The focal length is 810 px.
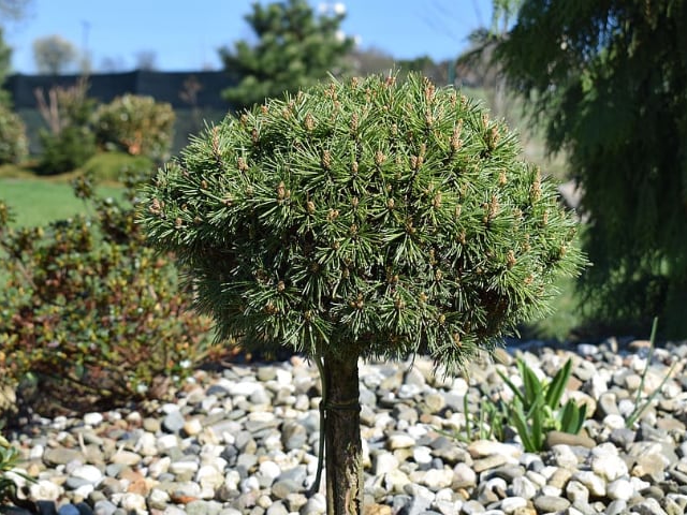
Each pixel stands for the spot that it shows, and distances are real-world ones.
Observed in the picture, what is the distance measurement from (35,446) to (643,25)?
404 cm

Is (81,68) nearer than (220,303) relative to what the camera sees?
No

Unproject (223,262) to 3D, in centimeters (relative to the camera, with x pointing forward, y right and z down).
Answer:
(224, -33, 1)

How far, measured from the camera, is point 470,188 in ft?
6.75

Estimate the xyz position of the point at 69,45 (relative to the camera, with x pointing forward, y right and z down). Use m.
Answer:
(68.06, -22.94, -17.74)

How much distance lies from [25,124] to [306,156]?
67.2 ft

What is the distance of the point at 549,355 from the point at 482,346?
7.86 ft

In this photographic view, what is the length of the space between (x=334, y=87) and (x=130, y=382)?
2179 millimetres

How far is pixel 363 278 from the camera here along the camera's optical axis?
203cm

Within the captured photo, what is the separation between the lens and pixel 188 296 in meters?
4.19

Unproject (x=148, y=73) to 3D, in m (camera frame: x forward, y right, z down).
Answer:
(19.63, -4.70, -4.45)

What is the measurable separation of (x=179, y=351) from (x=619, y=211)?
2.83m

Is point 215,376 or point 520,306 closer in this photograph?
point 520,306

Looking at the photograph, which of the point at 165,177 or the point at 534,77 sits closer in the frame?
the point at 165,177

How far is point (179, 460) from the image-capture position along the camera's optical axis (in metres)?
3.50

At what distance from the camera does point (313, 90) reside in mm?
2358

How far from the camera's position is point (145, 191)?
2284 mm

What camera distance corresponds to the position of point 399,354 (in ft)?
7.01

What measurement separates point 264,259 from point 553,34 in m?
3.40

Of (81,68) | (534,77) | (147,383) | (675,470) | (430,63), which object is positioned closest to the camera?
(675,470)

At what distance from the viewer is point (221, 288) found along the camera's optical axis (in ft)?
7.27

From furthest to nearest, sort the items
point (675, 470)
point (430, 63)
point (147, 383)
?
point (430, 63)
point (147, 383)
point (675, 470)

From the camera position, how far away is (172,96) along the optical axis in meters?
19.6
